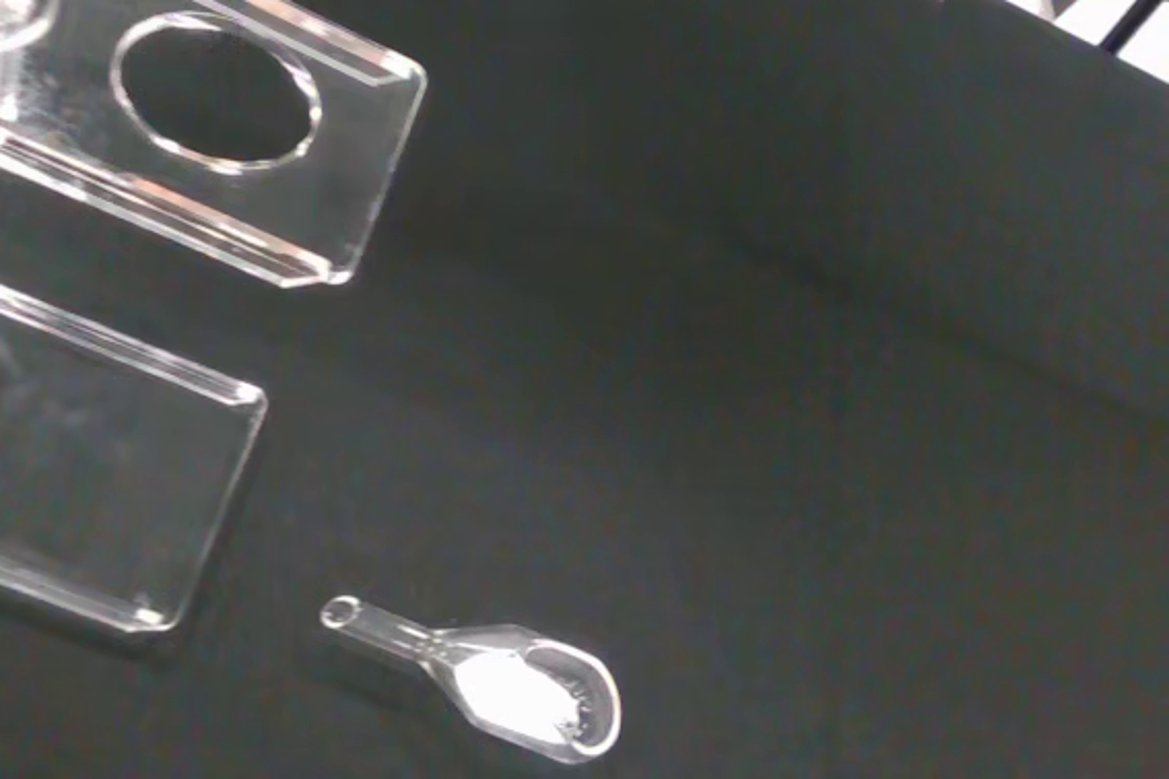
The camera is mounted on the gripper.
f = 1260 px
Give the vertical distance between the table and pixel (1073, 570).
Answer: It's 0.000 m up.
